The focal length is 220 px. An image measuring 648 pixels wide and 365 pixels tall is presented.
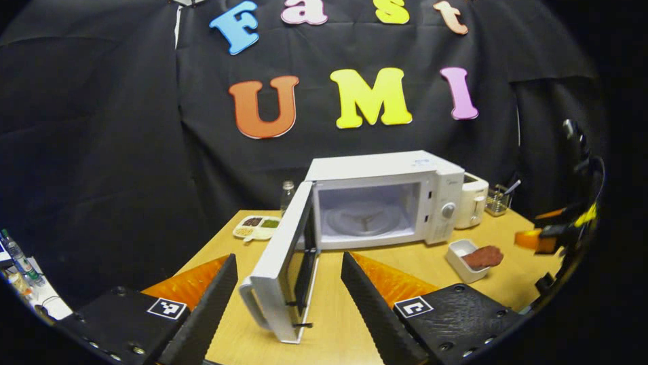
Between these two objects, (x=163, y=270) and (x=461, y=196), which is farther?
(x=163, y=270)

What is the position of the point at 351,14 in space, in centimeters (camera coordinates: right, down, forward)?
(16.7, -86.8, 71.6)

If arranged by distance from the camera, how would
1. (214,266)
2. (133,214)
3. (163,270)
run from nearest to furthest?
1. (214,266)
2. (133,214)
3. (163,270)

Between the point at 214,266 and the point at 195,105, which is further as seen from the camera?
the point at 195,105

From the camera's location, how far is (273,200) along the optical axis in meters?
0.92

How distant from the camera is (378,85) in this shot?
0.83 meters

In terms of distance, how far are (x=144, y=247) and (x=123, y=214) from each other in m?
0.19

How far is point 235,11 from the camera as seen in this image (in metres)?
0.66

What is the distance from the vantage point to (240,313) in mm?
345

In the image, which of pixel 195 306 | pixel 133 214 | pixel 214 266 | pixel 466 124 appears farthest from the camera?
pixel 466 124

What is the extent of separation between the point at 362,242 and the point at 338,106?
0.61m

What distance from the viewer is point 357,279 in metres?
0.12

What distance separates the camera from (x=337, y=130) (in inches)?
34.24

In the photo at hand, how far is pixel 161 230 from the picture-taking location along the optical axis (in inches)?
28.37

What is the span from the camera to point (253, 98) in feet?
2.65

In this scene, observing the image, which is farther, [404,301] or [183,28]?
[183,28]

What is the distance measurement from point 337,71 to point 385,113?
0.941 feet

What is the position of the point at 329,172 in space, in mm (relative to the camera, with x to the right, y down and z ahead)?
(14, -26, 535)

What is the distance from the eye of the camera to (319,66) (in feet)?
2.61

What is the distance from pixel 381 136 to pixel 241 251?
2.398 ft

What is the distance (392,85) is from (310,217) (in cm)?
73.2

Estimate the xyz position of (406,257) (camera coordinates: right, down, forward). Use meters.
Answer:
(0.215, 0.221, 0.501)

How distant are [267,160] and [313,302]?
2.174 feet
